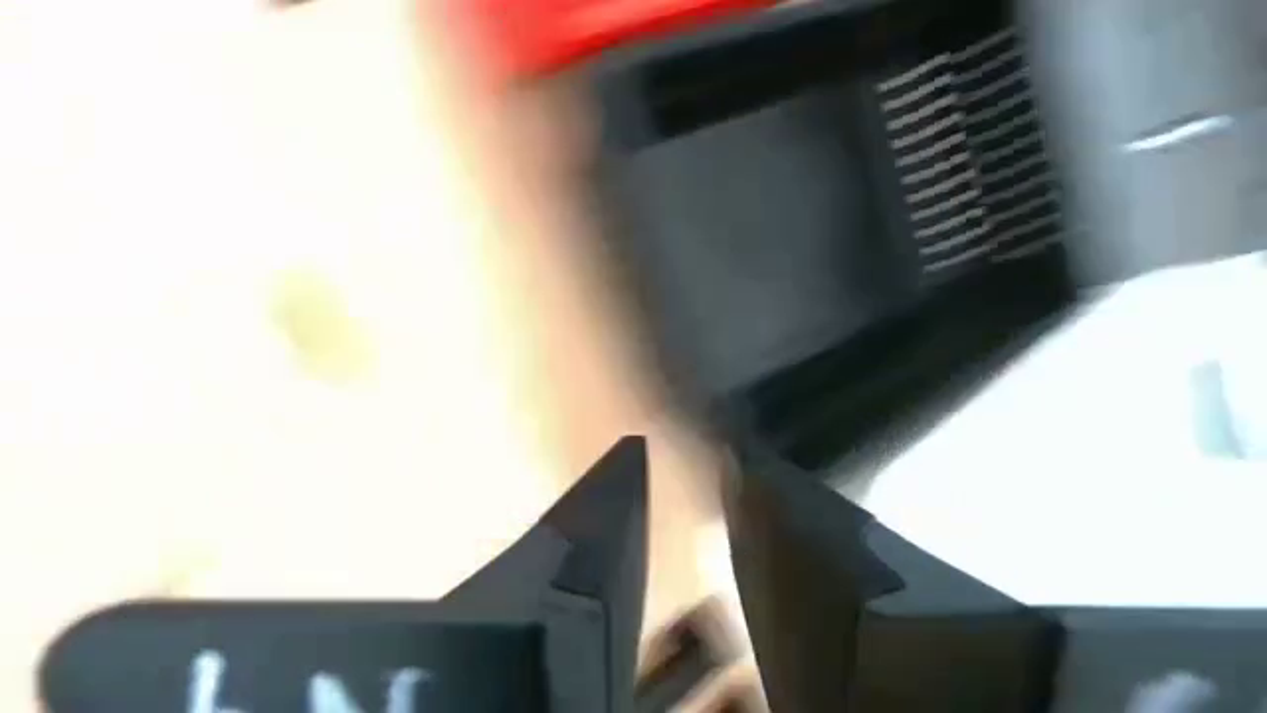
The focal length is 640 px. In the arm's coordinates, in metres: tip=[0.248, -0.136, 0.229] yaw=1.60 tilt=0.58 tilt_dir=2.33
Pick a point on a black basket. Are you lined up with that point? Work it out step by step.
Black basket: pixel (832, 220)
Spot straight below the gripper: (443, 400)
Gap right in the picture ≈ 0.228 m
Gap up in the picture ≈ 0.109 m
Picture right, in the arm's axes = (cos(yaw), sin(yaw)) = (cos(1.60), sin(1.60)) = (-0.029, 1.000)
Picture up, in the arm's axes = (-sin(yaw), cos(yaw)) = (-1.000, -0.029)
Move = gap right × picture right + gap up × picture up = 0.228 × (-0.029, 1.000) + 0.109 × (-1.000, -0.029) = (-0.116, 0.225) m
Target = tip + move = (0.248, -0.136) + (-0.116, 0.225) = (0.132, 0.089) m
Distance to move = √((-0.116)² + 0.225²) = 0.253 m
Lined up (within 0.02 m)? 0.253 ≥ 0.02, so no
